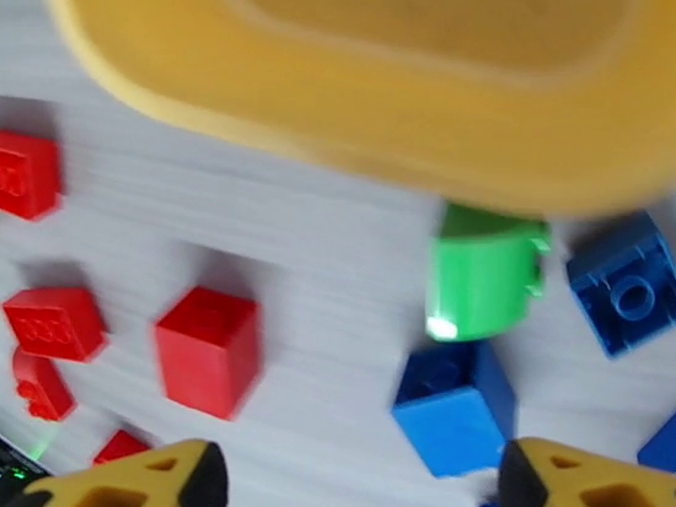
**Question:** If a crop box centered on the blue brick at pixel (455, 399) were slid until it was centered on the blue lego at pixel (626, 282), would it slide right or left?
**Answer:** Right.

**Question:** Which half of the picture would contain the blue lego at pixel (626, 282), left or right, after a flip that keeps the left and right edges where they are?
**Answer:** Right.

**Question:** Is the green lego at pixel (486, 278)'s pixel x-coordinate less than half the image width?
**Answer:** No.

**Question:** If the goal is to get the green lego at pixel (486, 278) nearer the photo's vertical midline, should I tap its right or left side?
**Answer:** Right.

